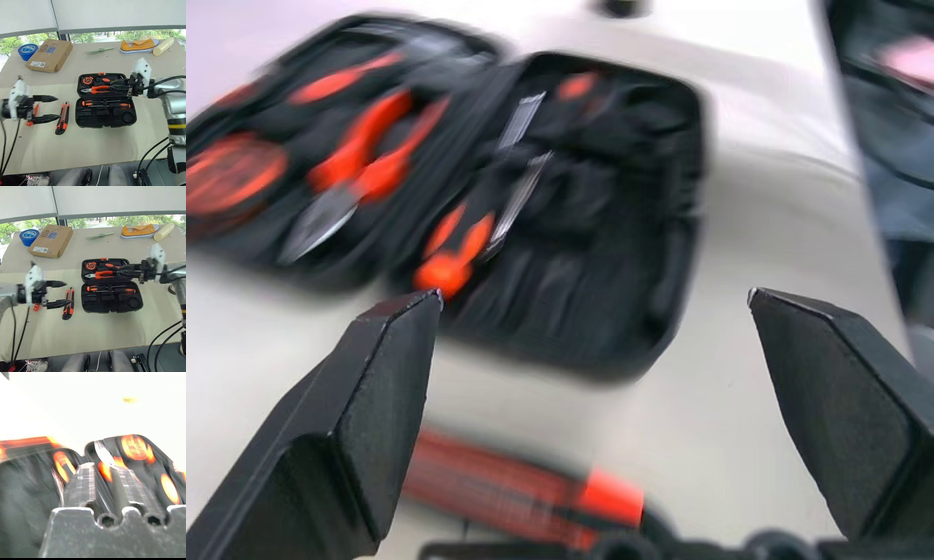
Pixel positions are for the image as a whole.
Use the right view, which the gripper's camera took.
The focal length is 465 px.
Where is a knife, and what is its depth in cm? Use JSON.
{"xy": [526, 491], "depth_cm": 17.1}
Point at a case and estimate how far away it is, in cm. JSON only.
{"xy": [595, 222], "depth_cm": 25.4}
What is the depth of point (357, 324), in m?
0.077
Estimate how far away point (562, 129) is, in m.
0.295
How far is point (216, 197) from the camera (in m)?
0.234
